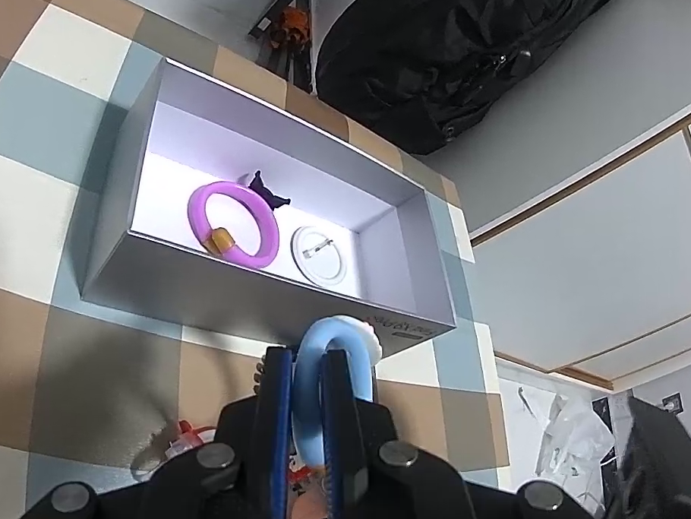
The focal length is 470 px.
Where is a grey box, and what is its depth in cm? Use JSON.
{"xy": [190, 131], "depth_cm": 23.4}
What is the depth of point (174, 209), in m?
0.238
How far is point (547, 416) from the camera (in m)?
1.305
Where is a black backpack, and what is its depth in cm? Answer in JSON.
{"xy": [452, 28], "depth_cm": 48.2}
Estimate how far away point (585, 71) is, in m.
0.470
